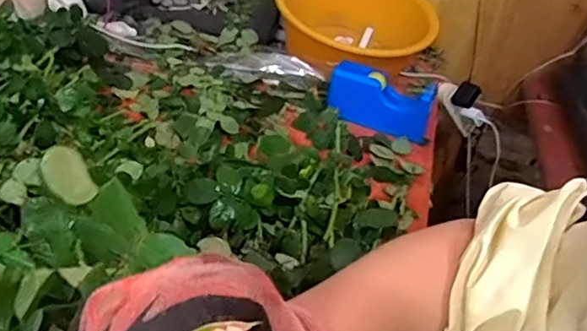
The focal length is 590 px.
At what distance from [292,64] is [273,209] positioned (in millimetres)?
543

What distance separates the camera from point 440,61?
1574 mm

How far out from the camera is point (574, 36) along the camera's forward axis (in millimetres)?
1514

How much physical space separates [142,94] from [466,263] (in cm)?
94.5

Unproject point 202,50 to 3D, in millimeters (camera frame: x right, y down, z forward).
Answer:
(-210, -266, 1359)

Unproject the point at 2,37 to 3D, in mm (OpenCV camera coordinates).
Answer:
(-462, -203, 921)

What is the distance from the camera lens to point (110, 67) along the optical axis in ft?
4.05

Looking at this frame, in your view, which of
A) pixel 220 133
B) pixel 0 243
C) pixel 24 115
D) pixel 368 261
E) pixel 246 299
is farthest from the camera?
pixel 220 133

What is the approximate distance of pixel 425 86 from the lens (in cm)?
144.7

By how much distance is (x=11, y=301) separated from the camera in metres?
0.35

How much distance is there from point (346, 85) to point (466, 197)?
2.459 ft

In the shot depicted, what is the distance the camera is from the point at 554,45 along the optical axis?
1.53 meters

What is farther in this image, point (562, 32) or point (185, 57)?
point (562, 32)

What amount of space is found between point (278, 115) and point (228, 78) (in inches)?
6.21

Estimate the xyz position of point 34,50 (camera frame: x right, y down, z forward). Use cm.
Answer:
(-41.9, -18.6, 94.1)

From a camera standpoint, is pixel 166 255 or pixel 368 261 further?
pixel 368 261

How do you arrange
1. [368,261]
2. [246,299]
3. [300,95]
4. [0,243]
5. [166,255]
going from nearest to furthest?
[246,299], [166,255], [368,261], [0,243], [300,95]

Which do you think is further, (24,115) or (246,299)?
(24,115)

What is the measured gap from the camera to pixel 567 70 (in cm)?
146.5

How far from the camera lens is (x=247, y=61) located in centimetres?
130.8

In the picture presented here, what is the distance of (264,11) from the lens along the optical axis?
1.45 metres

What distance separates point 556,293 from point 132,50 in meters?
1.16

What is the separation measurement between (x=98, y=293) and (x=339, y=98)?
989 mm
